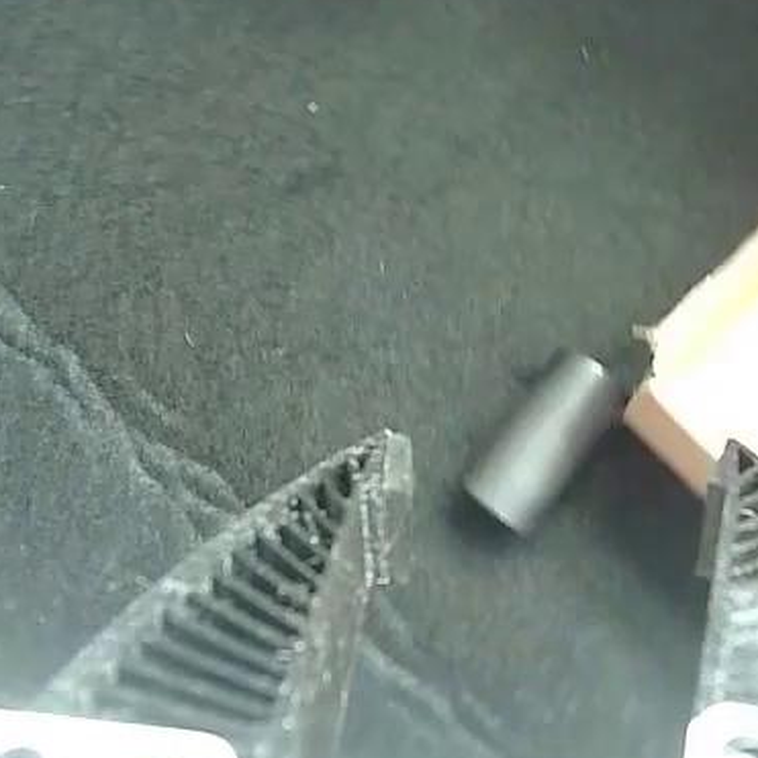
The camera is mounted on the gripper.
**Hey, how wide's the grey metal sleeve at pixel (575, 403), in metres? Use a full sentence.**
Measured across, the grey metal sleeve at pixel (575, 403) comes to 0.015 m.

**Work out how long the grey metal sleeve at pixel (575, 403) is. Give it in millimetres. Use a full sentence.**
Measured along its longest side, the grey metal sleeve at pixel (575, 403) is about 35 mm.

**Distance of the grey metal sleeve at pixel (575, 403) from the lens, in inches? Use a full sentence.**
The estimated depth of the grey metal sleeve at pixel (575, 403) from the camera is 7.1 in.

